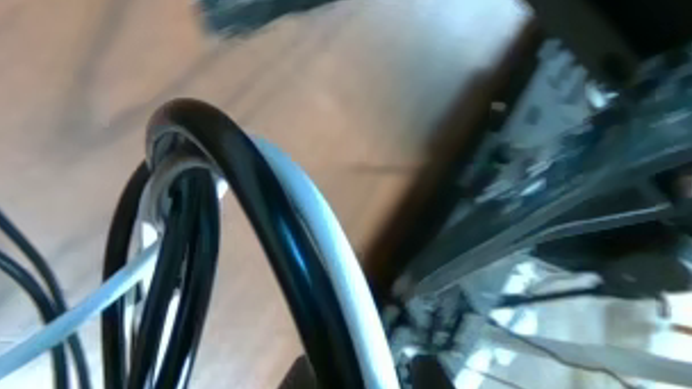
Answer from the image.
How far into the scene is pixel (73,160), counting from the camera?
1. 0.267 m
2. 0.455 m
1.
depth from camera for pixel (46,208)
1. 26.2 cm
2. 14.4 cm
1.
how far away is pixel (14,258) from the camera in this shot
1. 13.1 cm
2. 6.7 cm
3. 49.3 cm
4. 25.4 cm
4.
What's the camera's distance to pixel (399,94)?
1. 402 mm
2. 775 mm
1.
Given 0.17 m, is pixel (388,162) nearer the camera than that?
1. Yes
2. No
2.
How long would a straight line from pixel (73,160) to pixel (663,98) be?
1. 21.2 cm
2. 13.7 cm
1.
